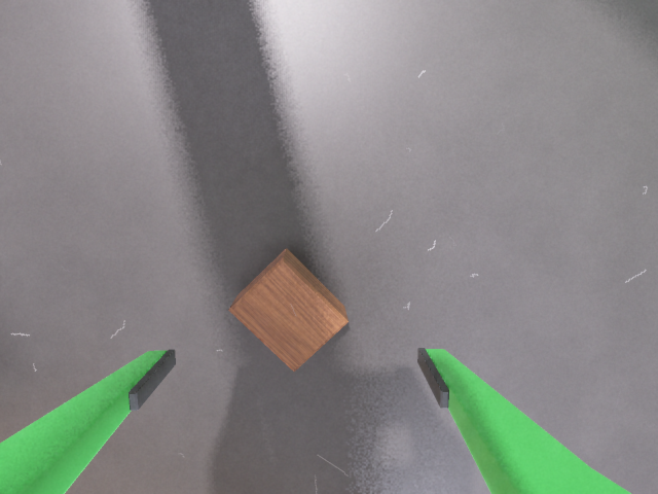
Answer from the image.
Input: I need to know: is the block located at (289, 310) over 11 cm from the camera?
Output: yes
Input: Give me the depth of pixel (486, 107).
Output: ~23 cm
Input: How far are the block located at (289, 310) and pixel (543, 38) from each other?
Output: ~20 cm
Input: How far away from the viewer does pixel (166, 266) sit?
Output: ~24 cm
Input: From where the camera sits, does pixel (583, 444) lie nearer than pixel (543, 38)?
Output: no
